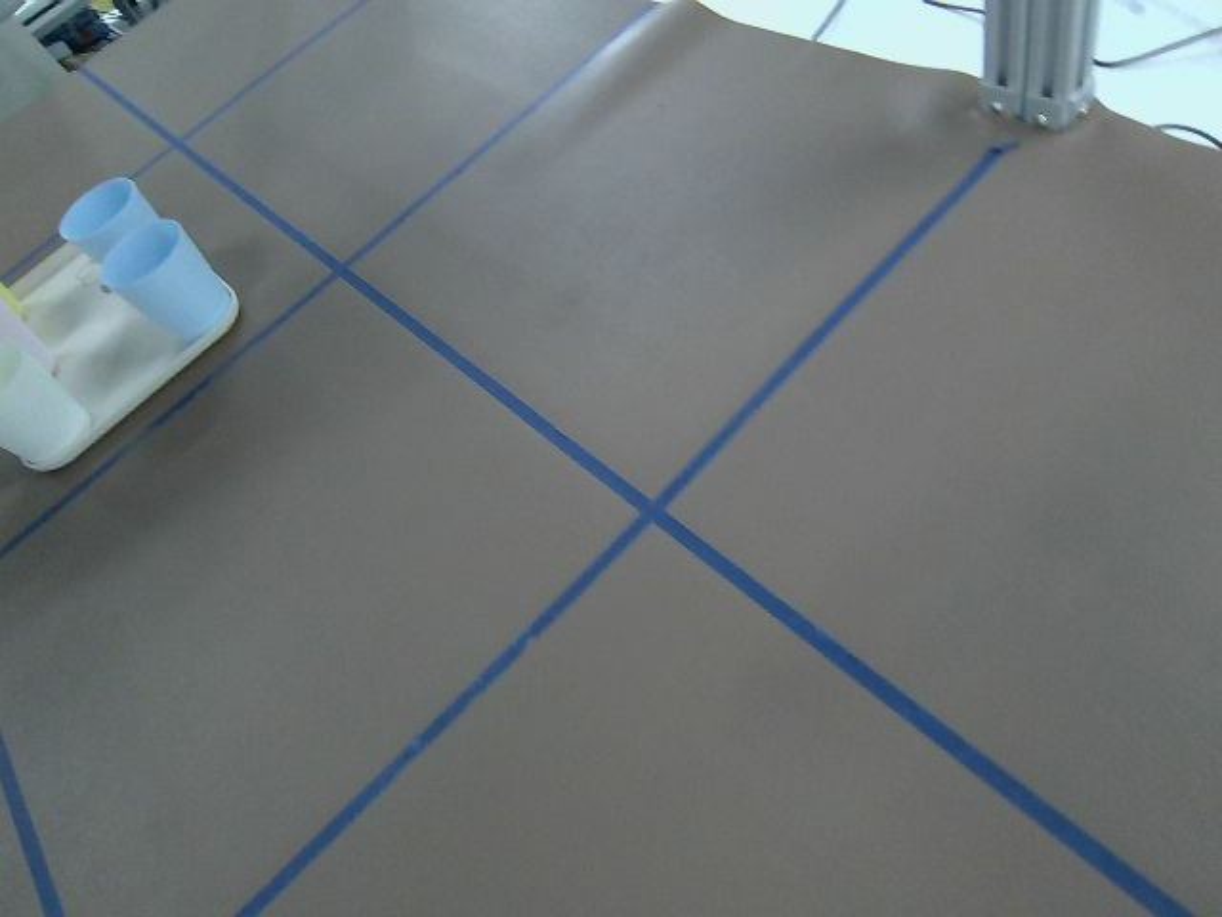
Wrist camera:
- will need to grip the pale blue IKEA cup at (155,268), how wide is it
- 6.6 cm
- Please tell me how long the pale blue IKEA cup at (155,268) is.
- 10.3 cm
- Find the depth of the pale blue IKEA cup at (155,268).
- 74.0 cm
